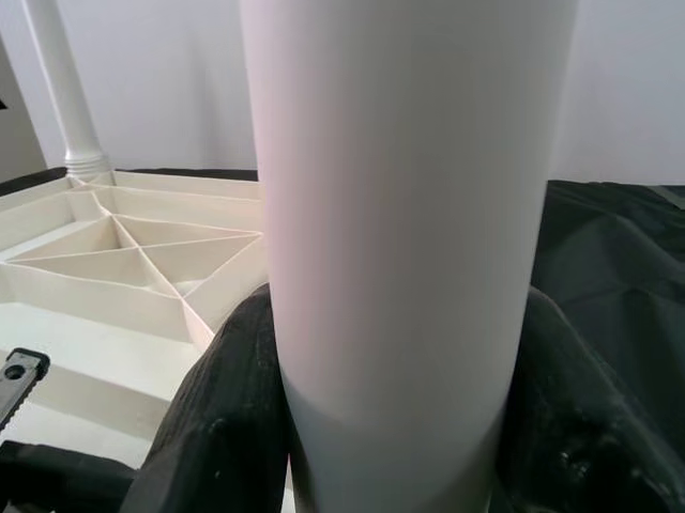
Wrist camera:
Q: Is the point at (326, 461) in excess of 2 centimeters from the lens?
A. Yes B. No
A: A
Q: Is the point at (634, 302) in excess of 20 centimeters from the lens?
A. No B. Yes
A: B
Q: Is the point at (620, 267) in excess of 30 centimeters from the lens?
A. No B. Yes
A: B
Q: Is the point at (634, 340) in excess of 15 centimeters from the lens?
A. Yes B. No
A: A
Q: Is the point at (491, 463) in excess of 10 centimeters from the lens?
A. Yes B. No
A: B
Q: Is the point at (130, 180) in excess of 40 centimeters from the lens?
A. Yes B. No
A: A
